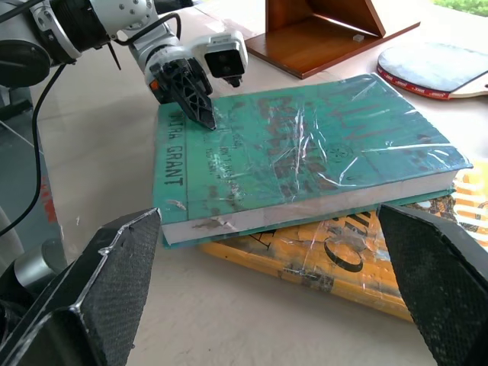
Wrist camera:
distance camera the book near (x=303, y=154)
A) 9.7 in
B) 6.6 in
A
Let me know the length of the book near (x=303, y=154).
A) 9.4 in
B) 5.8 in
A
